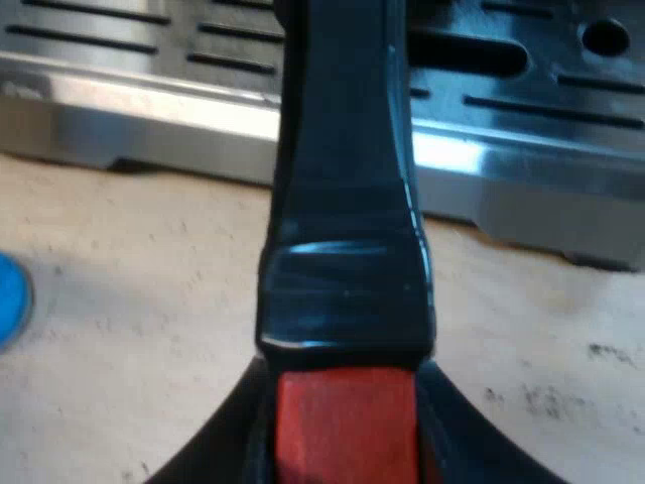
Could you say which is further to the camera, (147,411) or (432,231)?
(432,231)

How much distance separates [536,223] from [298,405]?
7.17 inches

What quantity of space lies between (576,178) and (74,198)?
220mm

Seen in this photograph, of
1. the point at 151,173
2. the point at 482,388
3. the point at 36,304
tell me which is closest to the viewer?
the point at 482,388

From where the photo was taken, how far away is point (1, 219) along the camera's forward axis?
288 millimetres

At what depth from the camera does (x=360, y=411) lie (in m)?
0.086

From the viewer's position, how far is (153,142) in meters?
0.258

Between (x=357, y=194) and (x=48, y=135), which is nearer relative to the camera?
(x=357, y=194)

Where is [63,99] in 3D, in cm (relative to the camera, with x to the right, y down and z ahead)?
(-10.7, -6.2, 24.9)

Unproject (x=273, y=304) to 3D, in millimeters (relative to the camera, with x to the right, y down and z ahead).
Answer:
(-8, 7, 89)

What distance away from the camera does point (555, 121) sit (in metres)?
0.232

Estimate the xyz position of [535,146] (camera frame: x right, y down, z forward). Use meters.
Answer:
(0.075, -0.039, 0.227)

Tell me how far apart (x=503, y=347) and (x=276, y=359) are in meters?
0.187

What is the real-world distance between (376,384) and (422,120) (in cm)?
16.6

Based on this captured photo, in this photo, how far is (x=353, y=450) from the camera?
8.5 centimetres

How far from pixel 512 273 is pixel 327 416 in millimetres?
199

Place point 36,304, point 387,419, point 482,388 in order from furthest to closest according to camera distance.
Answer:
1. point 36,304
2. point 482,388
3. point 387,419

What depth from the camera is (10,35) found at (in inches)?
10.16

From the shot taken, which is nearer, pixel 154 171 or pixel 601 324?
pixel 601 324

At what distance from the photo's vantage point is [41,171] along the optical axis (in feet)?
0.976

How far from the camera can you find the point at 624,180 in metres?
0.222

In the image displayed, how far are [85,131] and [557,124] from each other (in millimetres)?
190

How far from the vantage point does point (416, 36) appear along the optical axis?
0.252 m
